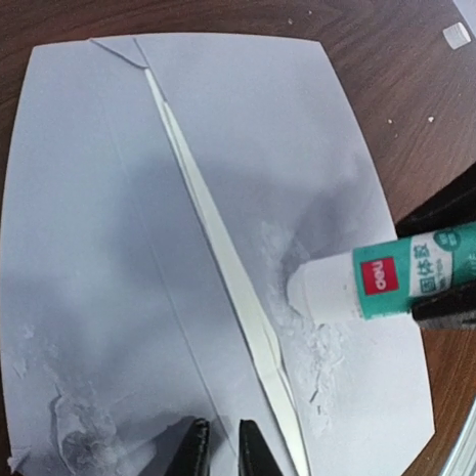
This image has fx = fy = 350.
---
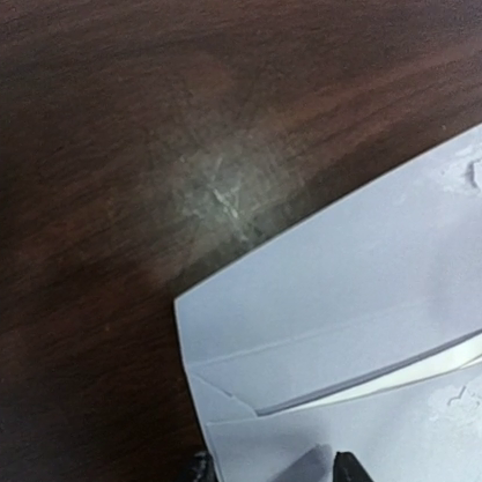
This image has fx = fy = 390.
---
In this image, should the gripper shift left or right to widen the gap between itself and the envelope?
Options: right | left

left

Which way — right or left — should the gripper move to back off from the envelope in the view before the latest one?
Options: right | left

right

